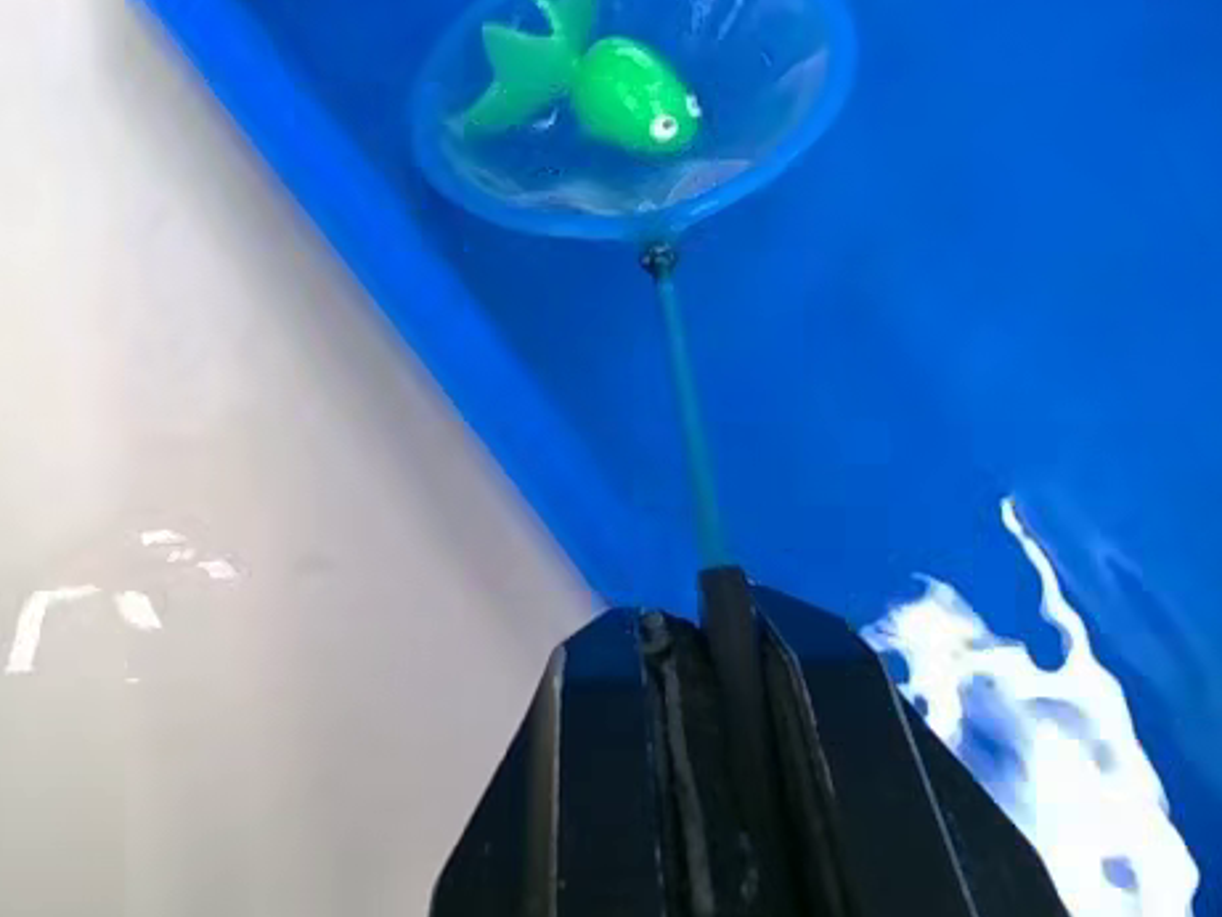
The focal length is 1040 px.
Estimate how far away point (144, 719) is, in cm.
18.0
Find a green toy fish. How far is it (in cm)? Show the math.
Location: (629, 99)
Endpoints: (485, 45), (671, 69)
Apparent size = √((671 - 485)² + (69 - 45)²) = 188 px
True size ≈ 3.1 cm
Depth = focal length × true size / apparent size = 1040 × 3.1 / 188 = 17.1 cm
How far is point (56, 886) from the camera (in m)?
0.177
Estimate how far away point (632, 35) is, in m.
0.176
